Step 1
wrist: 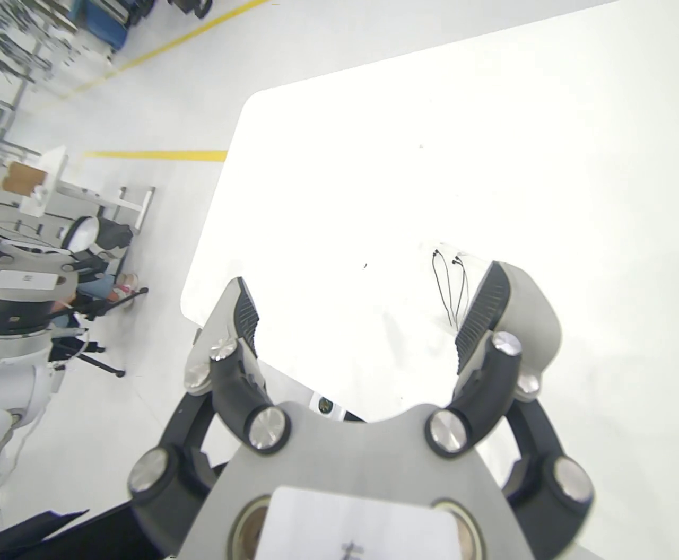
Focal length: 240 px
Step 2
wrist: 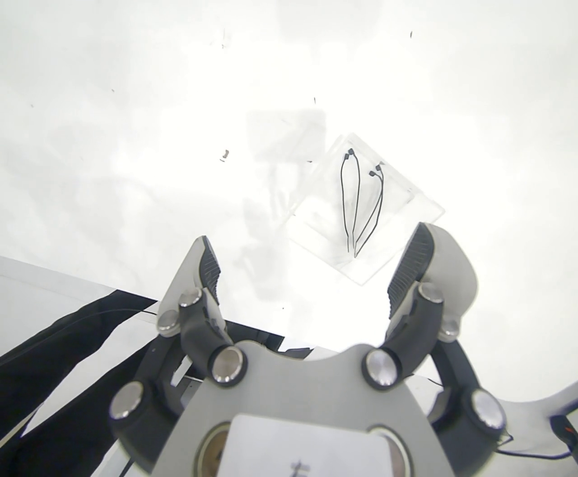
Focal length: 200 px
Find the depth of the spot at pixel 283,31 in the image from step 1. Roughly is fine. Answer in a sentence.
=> Looking through the camera, the spot at pixel 283,31 in the image from step 1 is about 1835 mm away.
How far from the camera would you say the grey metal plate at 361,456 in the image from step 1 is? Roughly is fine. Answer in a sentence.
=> From where the picture was taken, the grey metal plate at 361,456 in the image from step 1 is about 53 mm away.
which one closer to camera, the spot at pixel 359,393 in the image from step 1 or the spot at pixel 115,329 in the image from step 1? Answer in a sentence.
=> Out of the spot at pixel 359,393 in the image from step 1 and the spot at pixel 115,329 in the image from step 1, closest to the camera is the spot at pixel 359,393 in the image from step 1.
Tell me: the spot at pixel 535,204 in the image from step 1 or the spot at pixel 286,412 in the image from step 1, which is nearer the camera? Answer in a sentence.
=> Comparing the spot at pixel 535,204 in the image from step 1 and the spot at pixel 286,412 in the image from step 1, the smaller distance from the camera belongs to the spot at pixel 286,412 in the image from step 1.
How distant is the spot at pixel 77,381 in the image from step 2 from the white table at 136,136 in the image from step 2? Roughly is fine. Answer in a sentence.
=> As the crow flies, the white table at 136,136 in the image from step 2 to the spot at pixel 77,381 in the image from step 2 is 2624 mm.
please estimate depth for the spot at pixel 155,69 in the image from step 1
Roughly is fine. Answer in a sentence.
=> The spot at pixel 155,69 in the image from step 1 lies at roughly 2917 mm from the camera.
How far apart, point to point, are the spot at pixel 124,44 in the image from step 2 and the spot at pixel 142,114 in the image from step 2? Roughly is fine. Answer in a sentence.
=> The spot at pixel 142,114 in the image from step 2 lies at a distance from the spot at pixel 124,44 in the image from step 2 of about 48 mm.
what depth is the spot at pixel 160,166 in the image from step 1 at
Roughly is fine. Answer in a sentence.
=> The distance from the camera to the spot at pixel 160,166 in the image from step 1 is 2348 mm.
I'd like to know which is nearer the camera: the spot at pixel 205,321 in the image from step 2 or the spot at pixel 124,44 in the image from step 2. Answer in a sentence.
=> In the comparison between the spot at pixel 205,321 in the image from step 2 and the spot at pixel 124,44 in the image from step 2, the closer to the camera is the spot at pixel 205,321 in the image from step 2.
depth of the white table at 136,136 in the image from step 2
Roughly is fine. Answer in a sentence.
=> The white table at 136,136 in the image from step 2 sits 180 mm from the camera.
